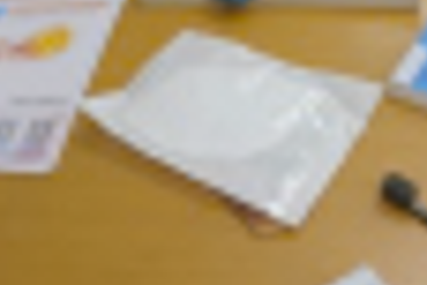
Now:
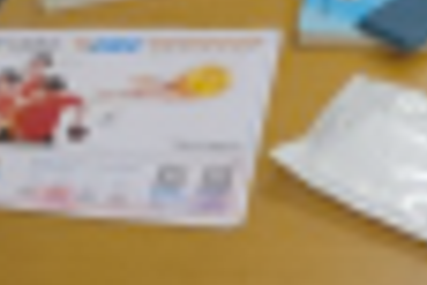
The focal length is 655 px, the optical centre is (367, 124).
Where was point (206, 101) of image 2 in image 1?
[46, 60]
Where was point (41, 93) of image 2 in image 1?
out of view
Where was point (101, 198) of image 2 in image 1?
out of view
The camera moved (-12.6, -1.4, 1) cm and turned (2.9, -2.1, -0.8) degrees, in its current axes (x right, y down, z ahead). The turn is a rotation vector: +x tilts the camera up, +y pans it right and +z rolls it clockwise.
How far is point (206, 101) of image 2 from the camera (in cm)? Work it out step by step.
Same point in image 1: (46, 60)
Lens distortion: too large to triangulate
Estimated depth ≈ 51.3 cm
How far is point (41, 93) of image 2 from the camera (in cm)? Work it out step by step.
Same point in image 1: out of view, so can't triangulate
Estimated depth ≈ 51.8 cm
